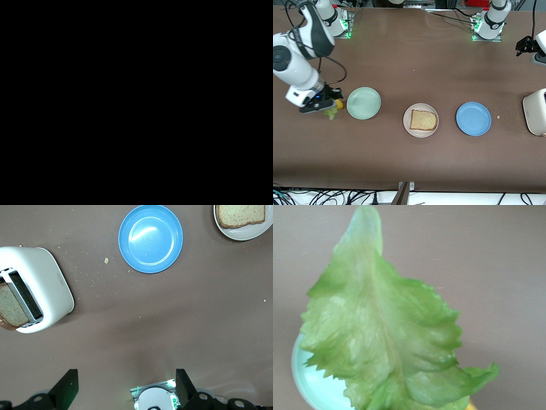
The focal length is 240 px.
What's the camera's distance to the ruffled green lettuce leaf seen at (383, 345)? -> ~128 millimeters.
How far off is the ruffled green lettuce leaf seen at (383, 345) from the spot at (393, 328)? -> ~11 millimeters.
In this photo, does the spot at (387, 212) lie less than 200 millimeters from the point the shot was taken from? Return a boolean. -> False
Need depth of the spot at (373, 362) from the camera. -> ~127 millimeters.
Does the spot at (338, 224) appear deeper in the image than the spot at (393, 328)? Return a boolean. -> True
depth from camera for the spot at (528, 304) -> ~402 millimeters.
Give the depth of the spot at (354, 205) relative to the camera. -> ~387 millimeters.
